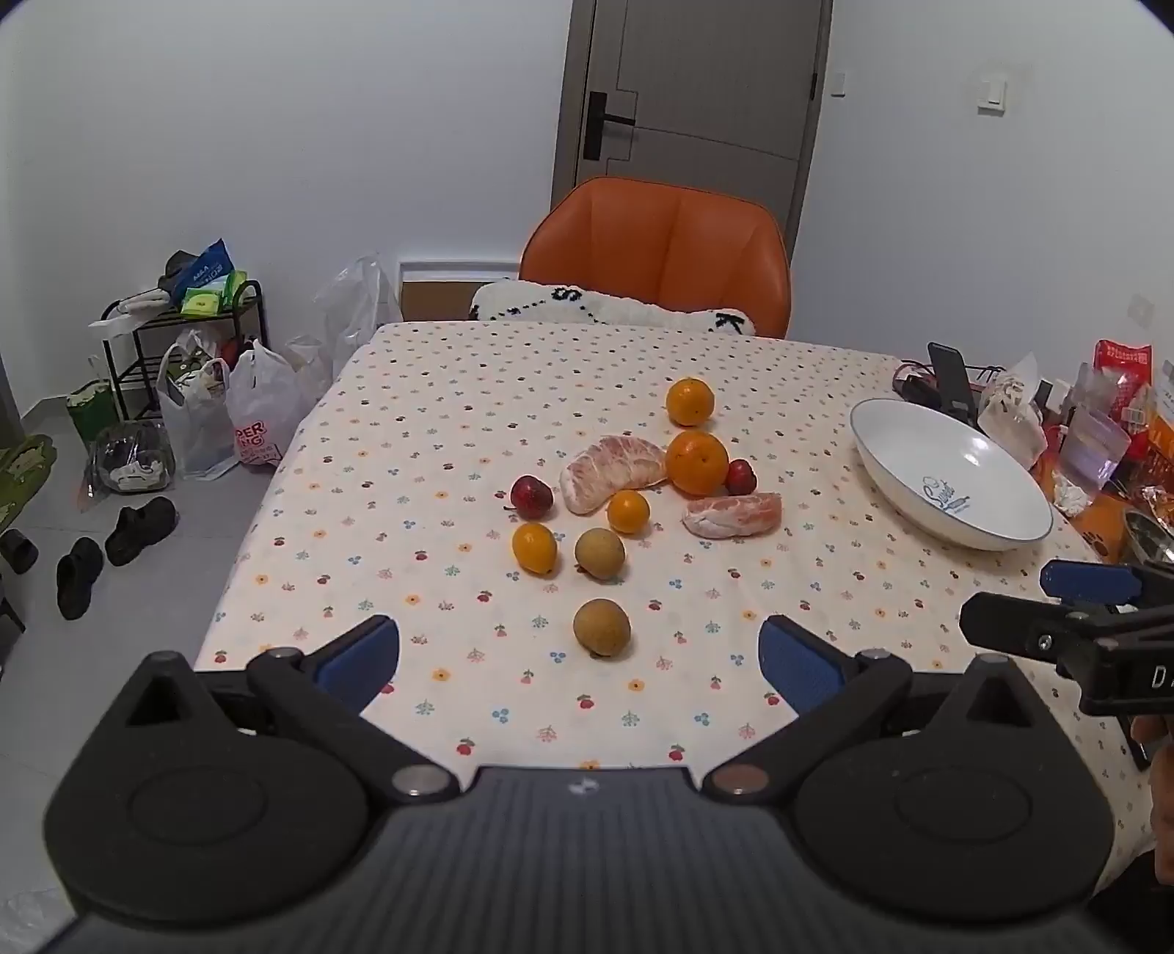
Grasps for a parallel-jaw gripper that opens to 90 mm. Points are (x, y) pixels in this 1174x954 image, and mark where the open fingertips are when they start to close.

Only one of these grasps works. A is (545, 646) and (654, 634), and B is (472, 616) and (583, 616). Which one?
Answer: A

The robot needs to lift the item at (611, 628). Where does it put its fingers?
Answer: [[542, 638], [655, 634]]

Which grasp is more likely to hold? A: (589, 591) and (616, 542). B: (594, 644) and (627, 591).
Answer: A

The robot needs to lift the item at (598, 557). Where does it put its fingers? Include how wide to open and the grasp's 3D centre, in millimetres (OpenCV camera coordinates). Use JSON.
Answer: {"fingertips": [[589, 602], [628, 539]], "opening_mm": 56, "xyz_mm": [15, 42, 294]}

